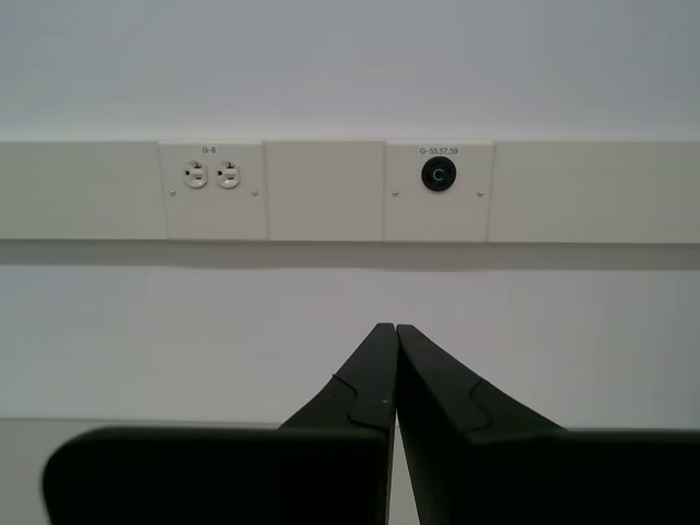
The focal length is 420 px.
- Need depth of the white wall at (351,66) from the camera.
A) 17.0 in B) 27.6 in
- A)
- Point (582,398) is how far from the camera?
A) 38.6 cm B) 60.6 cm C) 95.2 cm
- B)
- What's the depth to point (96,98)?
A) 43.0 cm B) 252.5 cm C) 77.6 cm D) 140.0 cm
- A)
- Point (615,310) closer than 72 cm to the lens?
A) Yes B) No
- A)
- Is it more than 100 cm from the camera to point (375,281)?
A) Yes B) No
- B)
